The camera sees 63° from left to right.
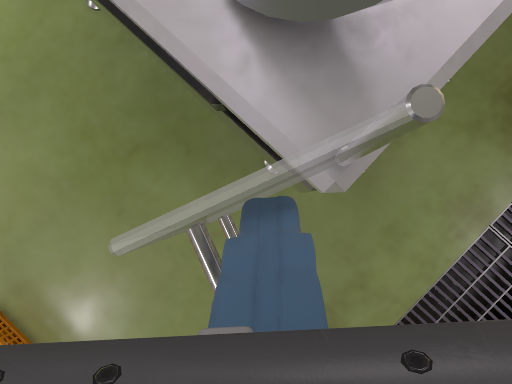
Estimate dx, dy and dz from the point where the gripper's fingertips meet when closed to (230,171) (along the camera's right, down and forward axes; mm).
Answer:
(-81, -71, 1077)

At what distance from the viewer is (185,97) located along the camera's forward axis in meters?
1.25

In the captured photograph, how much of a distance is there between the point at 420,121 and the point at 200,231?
91 millimetres

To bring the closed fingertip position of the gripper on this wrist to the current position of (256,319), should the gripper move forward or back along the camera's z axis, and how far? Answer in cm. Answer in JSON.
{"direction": "back", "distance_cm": 6.6}

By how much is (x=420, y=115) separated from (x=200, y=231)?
92 millimetres

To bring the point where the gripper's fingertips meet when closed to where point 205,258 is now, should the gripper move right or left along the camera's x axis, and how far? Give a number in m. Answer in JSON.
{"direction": "left", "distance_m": 0.026}

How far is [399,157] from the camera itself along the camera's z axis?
3.953 feet

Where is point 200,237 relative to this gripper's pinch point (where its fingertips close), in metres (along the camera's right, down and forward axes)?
(-0.028, 0.008, 0.005)

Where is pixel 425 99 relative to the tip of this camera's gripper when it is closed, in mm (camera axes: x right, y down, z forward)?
(46, -39, -36)

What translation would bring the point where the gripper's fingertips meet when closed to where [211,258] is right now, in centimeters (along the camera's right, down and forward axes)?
(-2.4, 1.6, 0.5)

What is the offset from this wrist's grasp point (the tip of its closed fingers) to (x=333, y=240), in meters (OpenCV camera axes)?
(0.219, 0.130, 1.053)

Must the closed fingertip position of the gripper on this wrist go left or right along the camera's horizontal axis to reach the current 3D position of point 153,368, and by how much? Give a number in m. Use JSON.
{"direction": "left", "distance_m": 0.023}

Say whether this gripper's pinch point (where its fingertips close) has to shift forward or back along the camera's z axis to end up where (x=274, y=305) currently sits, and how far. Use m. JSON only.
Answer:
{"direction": "back", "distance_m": 0.062}

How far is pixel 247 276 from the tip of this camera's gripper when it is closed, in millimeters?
53

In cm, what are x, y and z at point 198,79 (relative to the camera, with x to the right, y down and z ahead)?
(-4.8, -9.3, 34.8)

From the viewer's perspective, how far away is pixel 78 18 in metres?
1.28

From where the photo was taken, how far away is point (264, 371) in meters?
0.07

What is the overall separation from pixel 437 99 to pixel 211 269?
0.336 feet

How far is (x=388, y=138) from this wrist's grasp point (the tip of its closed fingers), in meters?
0.06

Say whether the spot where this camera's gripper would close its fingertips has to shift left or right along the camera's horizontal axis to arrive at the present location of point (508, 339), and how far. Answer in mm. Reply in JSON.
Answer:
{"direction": "right", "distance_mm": 35}
